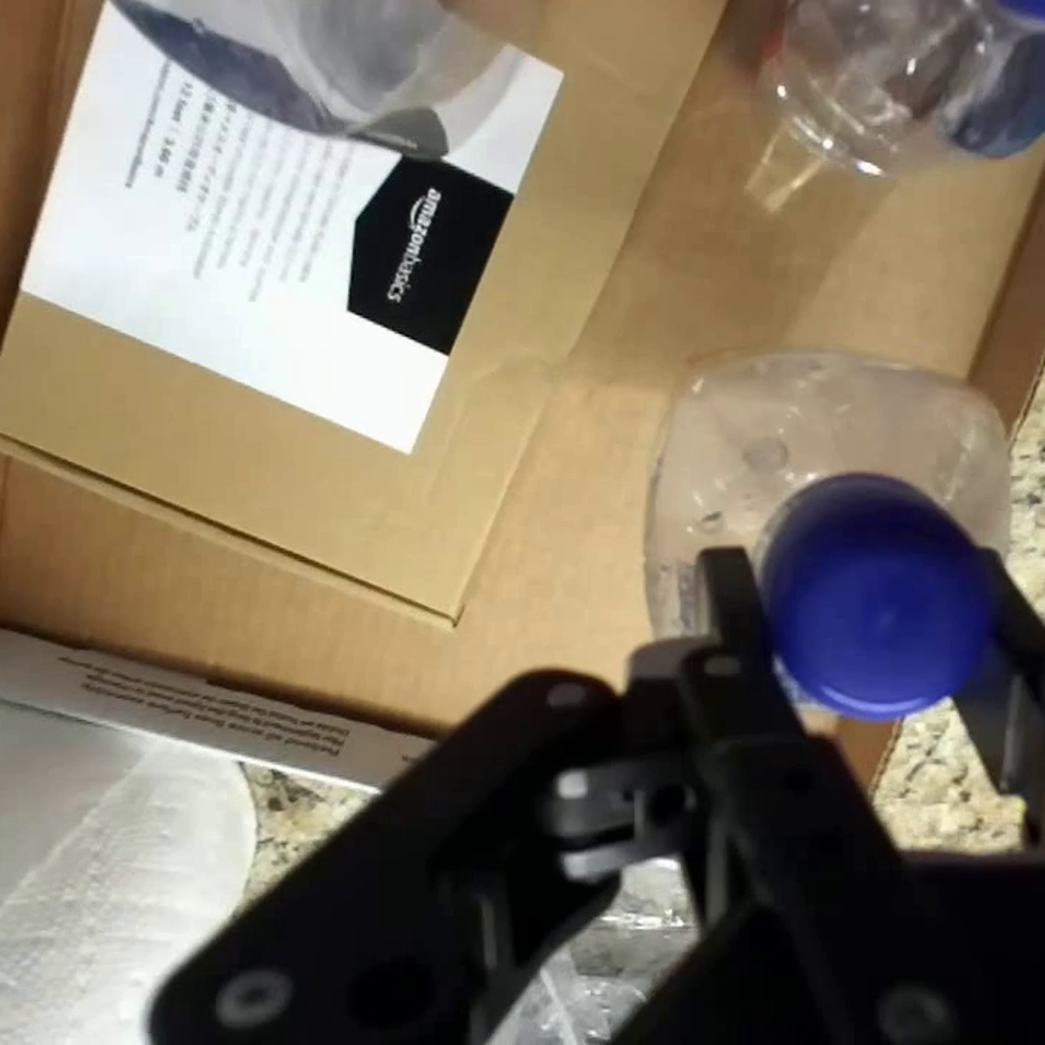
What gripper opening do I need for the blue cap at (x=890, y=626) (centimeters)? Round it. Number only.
3
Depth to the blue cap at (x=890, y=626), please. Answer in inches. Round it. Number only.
6
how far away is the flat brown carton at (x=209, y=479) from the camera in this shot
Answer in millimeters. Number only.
358
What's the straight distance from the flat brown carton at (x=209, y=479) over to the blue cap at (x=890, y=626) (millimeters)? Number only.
282
